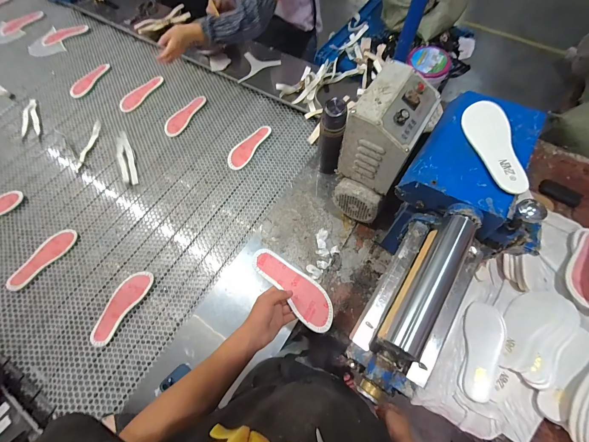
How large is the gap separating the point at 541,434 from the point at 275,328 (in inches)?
24.91

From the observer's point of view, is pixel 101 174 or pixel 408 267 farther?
pixel 101 174

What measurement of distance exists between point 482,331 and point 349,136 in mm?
581

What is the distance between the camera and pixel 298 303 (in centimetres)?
57.5

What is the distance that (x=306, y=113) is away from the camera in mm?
1018

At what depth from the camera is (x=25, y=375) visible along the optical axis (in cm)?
69.3

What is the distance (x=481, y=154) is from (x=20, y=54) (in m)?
1.836

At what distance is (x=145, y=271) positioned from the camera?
32.05 inches

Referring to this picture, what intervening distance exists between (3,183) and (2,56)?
0.747 meters

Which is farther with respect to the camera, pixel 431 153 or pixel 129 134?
pixel 129 134

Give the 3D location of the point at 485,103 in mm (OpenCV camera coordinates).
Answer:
(388, -238, 542)

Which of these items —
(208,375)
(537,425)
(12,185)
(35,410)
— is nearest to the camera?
(208,375)

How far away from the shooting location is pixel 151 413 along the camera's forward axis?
13.75 inches

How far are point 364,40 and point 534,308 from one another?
1.149 metres

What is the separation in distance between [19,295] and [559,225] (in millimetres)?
1592

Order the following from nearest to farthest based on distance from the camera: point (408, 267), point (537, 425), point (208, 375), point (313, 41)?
point (208, 375), point (408, 267), point (537, 425), point (313, 41)

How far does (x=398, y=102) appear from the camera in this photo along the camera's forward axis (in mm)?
540

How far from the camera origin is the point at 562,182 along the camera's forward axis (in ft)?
2.794

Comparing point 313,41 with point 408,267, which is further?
point 313,41

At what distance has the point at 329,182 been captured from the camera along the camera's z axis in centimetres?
88.9

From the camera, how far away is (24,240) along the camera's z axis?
85.5 cm

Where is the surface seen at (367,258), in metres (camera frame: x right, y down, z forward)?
(0.210, 0.108, 0.768)

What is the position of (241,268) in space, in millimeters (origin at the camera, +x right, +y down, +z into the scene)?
(-153, 139, 779)
